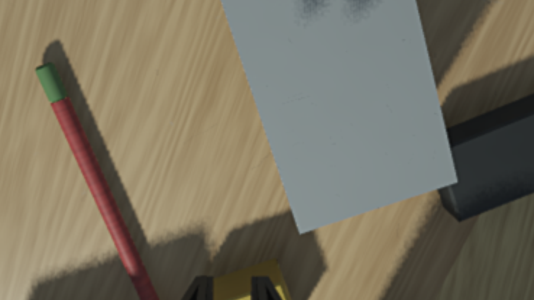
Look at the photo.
Query: Along the gripper's pointing direction, would the pen located at (x=102, y=193) lie beyond a 20 cm advance? Reply YES or NO.
Result: NO
Query: Along the gripper's pointing direction, would the block located at (x=533, y=144) lie beyond a 20 cm advance? Reply YES or NO.
Result: NO
Query: Does the pen located at (x=102, y=193) lie left or right of the jaws?
Result: left
Query: Find how much the block located at (x=533, y=144) is above or below the end effector axis, per the wrist camera.
Result: 1.3 cm up
Query: Based on this wrist cam shot, is the block located at (x=533, y=144) left of where the TCP is now? Reply YES or NO.
Result: NO
